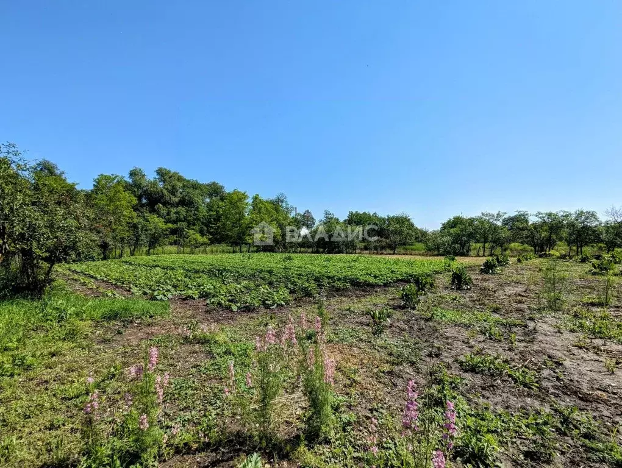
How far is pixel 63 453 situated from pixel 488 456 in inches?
191

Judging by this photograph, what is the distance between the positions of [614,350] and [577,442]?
417cm

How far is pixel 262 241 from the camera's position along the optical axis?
137 feet

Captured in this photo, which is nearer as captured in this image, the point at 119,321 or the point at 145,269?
the point at 119,321

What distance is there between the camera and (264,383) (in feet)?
10.7

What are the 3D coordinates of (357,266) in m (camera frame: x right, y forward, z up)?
(3.32, 18.83, -2.32)

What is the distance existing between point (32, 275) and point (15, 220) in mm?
2476

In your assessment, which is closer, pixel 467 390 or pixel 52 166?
pixel 467 390

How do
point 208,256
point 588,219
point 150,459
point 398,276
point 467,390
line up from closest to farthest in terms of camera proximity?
point 150,459, point 467,390, point 398,276, point 208,256, point 588,219

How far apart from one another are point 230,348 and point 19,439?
321 cm

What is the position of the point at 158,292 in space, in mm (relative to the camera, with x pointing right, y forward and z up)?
(-6265, 10891, -2423)

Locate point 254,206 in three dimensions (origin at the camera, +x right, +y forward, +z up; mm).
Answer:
(-9184, 43062, 4418)

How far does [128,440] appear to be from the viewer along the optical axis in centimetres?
318

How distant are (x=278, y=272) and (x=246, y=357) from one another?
10061 millimetres

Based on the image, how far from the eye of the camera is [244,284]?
12.5m

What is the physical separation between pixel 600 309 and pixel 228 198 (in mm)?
39615

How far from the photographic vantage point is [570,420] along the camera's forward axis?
143 inches

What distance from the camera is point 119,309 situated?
790 cm

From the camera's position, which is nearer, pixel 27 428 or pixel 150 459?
pixel 150 459

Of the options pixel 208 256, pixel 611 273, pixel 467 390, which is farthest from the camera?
pixel 208 256

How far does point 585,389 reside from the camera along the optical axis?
441cm

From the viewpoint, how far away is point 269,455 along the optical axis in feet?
10.1

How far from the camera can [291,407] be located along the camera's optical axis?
3855 mm
